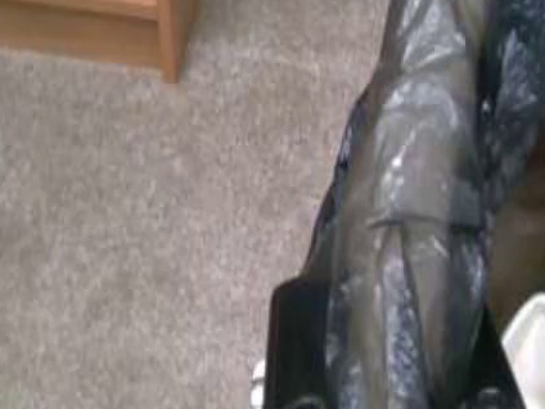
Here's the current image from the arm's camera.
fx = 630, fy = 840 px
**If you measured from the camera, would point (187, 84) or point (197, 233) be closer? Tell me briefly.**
Point (197, 233) is closer to the camera.

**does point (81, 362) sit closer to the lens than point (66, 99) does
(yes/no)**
Yes.

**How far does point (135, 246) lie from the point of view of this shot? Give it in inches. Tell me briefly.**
Estimated at 23.2 inches.

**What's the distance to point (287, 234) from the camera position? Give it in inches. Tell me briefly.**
It's about 23.6 inches away.

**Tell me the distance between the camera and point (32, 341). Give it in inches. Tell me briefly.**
The camera is 21.1 inches from point (32, 341).

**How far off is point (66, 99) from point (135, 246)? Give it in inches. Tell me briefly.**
Just about 6.7 inches.

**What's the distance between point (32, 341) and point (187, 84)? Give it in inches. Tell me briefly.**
Somewhere around 10.6 inches.

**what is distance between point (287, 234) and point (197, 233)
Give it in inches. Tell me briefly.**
It comes to 3.3 inches.

